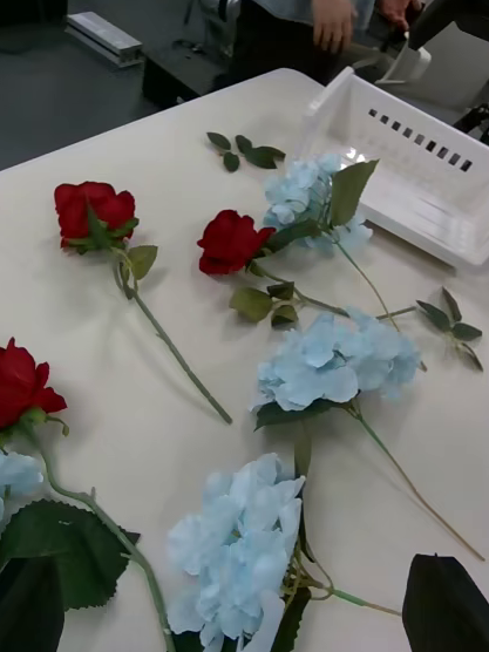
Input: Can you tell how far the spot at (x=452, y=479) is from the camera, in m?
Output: ~0.489 metres
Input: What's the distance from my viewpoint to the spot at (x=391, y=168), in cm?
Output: ~90.2 centimetres
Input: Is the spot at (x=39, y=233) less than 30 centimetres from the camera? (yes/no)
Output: No
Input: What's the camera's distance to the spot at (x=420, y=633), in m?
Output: ~0.101 metres
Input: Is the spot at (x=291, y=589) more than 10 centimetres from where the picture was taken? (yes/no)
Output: Yes
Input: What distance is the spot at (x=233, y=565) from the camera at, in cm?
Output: ~28.2 centimetres
